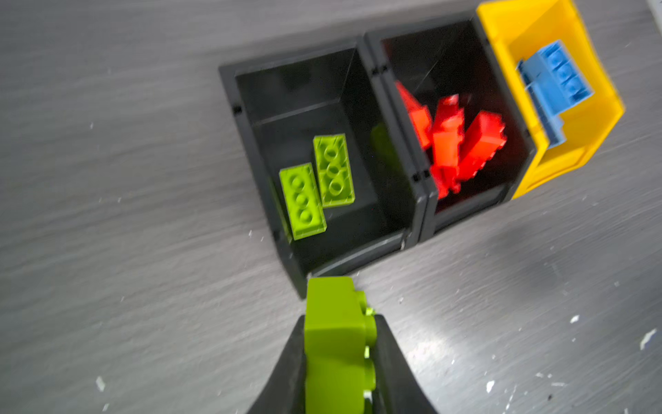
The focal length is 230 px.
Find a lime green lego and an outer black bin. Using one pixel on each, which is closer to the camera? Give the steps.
Lime green lego: pixel (339, 328), depth ~ 7.4 cm
Outer black bin: pixel (300, 95), depth ~ 22.7 cm
Depths: 7.4 < 22.7
Answer: lime green lego
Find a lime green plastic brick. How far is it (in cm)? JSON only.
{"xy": [307, 220], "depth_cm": 22.9}
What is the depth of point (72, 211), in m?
0.207
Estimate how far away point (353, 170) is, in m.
0.254
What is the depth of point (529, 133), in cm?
20.3
